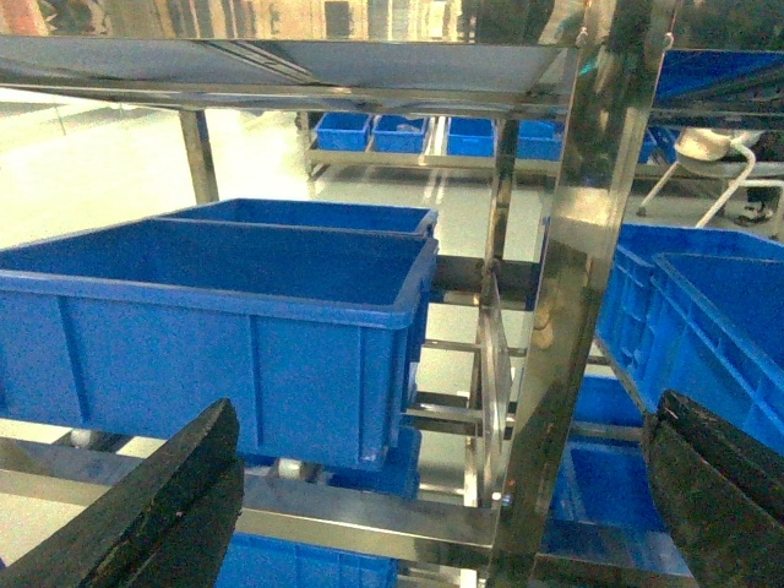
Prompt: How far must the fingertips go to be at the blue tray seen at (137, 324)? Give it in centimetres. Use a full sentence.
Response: The gap from the gripper tips to the blue tray seen at (137, 324) is around 43.3 cm.

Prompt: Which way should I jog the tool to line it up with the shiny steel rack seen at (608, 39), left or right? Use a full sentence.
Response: Relative to the gripper, the shiny steel rack seen at (608, 39) is on the right.

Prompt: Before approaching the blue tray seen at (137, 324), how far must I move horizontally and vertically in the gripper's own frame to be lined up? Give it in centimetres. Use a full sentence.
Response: Move the gripper 24.8 cm to the left and 17.5 cm down.

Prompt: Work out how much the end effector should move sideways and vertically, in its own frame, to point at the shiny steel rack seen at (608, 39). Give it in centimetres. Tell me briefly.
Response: You'd move 8.3 cm to the right and 6.1 cm up.

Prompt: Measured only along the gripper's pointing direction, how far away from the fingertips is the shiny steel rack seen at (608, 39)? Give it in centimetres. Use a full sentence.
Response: Only counting the approach direction, the shiny steel rack seen at (608, 39) is forward of the fingertip plane by 17.1 cm.

